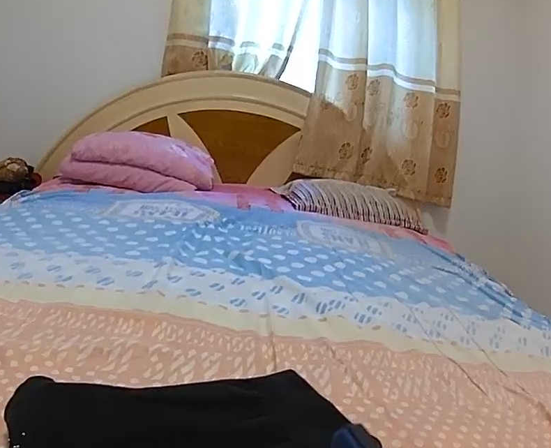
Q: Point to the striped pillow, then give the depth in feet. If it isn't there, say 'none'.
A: x=353, y=195, 6.0 ft
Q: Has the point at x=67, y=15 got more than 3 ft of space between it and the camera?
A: yes
